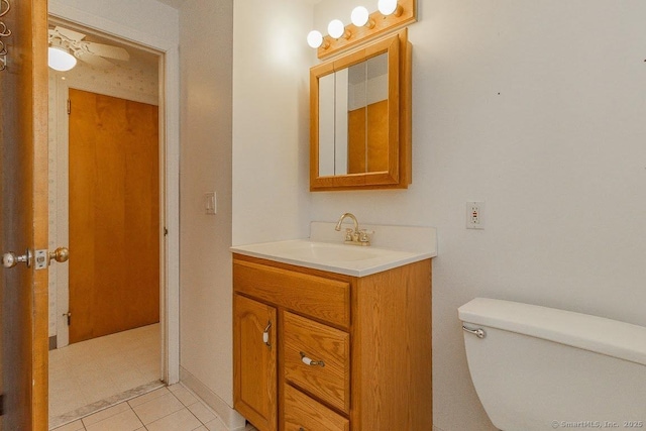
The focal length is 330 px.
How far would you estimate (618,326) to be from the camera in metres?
0.96

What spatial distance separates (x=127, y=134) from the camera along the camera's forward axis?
273 centimetres

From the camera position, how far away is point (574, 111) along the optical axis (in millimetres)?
1108

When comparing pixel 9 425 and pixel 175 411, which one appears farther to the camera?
pixel 175 411

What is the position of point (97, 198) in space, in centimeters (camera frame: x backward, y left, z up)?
(-258, 176, 13)

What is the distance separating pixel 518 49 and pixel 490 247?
745mm

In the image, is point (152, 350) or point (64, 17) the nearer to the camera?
point (64, 17)

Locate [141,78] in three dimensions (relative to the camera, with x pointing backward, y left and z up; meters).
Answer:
(-2.76, 1.51, 1.15)

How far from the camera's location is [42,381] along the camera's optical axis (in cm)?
83

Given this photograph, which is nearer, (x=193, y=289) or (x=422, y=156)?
(x=422, y=156)

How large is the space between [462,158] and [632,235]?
59 centimetres

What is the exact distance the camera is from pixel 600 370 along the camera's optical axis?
878 mm

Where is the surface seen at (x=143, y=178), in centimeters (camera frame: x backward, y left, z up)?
(-283, 153, 32)

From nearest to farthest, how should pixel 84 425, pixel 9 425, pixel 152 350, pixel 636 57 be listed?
pixel 636 57 < pixel 9 425 < pixel 84 425 < pixel 152 350

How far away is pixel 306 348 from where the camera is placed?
4.07 feet

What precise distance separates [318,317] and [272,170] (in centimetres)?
88

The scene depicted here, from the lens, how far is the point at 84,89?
250 centimetres

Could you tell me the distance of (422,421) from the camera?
1.39 metres

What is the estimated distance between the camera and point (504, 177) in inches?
49.3

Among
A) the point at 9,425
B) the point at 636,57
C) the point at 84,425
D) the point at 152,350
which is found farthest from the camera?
the point at 152,350

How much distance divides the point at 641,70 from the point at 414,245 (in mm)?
937

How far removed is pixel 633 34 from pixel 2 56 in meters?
2.08

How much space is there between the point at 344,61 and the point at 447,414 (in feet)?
5.57
